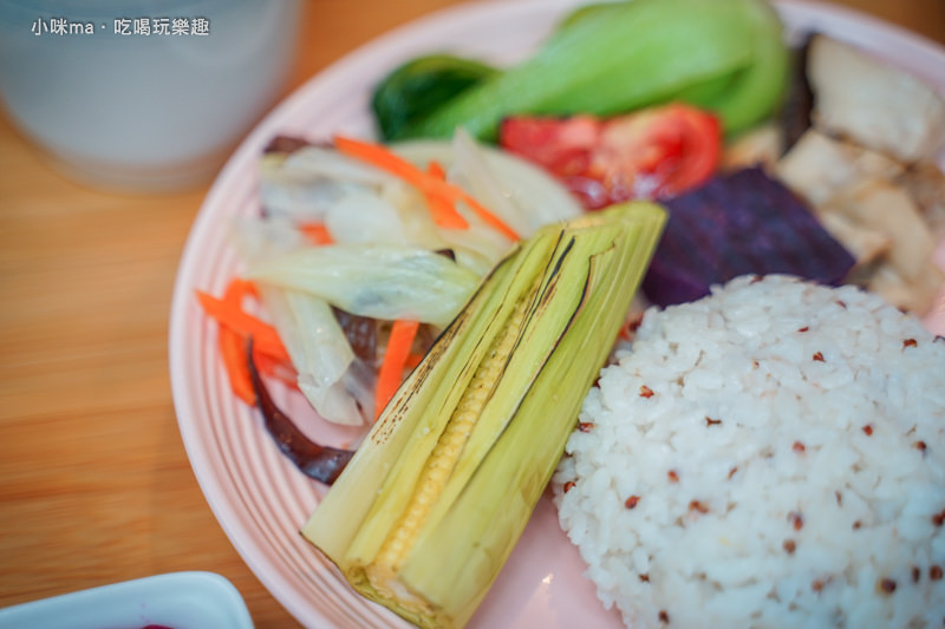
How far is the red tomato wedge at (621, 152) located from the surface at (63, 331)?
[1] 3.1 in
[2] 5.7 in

2

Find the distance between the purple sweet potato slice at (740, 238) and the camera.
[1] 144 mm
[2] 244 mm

2

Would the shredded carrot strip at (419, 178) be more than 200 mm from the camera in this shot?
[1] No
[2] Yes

2

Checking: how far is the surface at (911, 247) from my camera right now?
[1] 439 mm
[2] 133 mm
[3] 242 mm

3

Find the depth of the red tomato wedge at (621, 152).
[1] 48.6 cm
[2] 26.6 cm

2

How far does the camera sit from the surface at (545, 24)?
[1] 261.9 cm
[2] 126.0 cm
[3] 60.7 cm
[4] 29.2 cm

4

